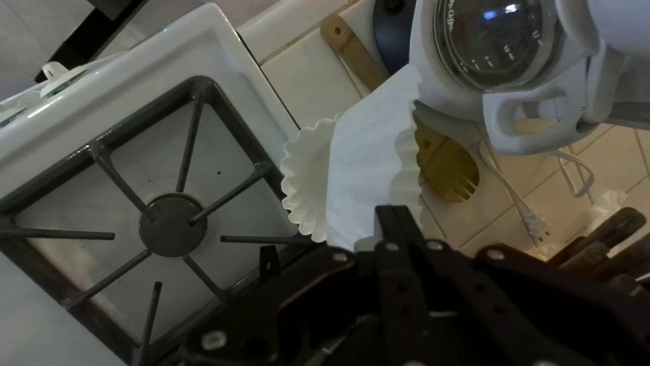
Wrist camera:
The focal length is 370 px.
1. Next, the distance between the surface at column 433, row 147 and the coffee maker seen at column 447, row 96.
around 7.3 cm
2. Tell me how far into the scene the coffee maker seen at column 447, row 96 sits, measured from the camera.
around 40.9 cm
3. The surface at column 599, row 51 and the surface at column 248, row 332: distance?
around 30.8 cm
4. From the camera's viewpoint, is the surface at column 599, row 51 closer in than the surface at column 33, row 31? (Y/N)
Y
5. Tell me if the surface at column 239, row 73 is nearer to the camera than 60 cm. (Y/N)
Y
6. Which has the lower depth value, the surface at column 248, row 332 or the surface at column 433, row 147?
the surface at column 248, row 332
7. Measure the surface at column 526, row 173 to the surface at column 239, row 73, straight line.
around 40.1 cm
